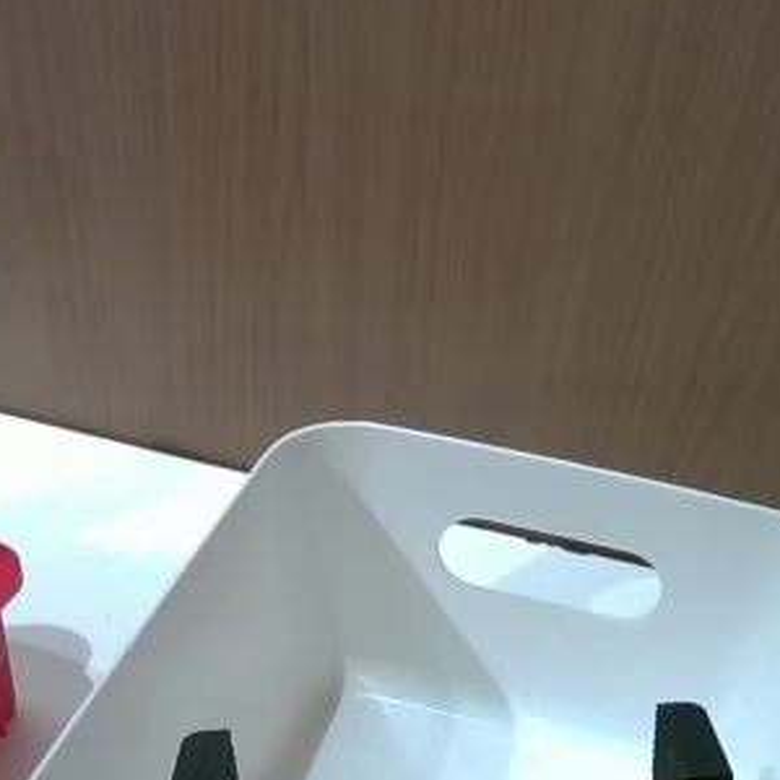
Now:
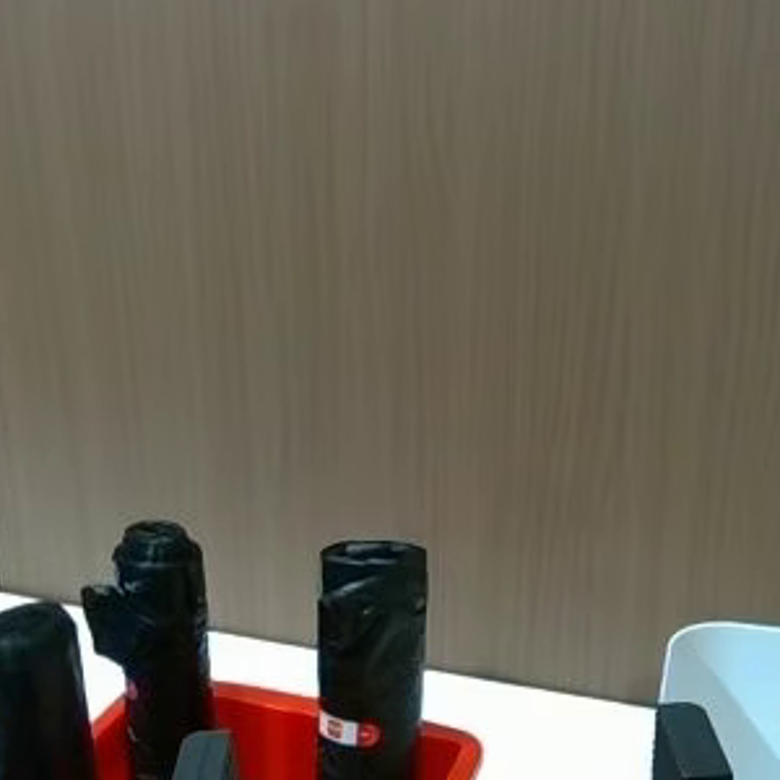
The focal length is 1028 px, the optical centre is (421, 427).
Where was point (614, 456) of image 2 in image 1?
[297, 171]
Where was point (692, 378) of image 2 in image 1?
[393, 66]
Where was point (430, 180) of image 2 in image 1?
out of view
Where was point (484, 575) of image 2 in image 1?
[152, 317]
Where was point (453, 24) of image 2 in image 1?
out of view
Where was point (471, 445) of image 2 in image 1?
[117, 145]
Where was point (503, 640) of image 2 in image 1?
[181, 397]
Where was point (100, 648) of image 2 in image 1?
out of view
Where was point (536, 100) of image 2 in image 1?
out of view
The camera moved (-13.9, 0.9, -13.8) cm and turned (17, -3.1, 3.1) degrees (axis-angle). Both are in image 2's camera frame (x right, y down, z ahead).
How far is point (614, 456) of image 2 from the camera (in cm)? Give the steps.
Same point in image 1: (297, 171)
Lens distortion: small
With the camera's turn undone = (297, 171) rotated by (-17, 3.1, -3.1) degrees = (351, 487)
Parallax in x = 351 - 614 = -263 px
Pixels from centre = 351 - 421 = -70 px
Depth = (focal length * move right - pixels from centre * move ahead) / parallax = (1028 * (-13.9) - (-70) * (-13.8)) / (-263) = (-14289.2 - 966) / (-263) = -15255.2 / (-263) = 58.0 cm
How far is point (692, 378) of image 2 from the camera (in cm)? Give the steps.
Same point in image 1: (393, 66)
Lens distortion: small
With the camera's turn undone = (393, 66) rotated by (-17, 3.1, -3.1) degrees = (439, 385)
Parallax in x = 439 - 692 = -253 px
Pixels from centre = 439 - 421 = 18 px
Depth = (focal length * move right - pixels from centre * move ahead) / parallax = (1028 * (-13.9) - 18 * (-13.8)) / (-253) = (-14289.2 - (-248.4)) / (-253) = -14040.8 / (-253) = 55.5 cm
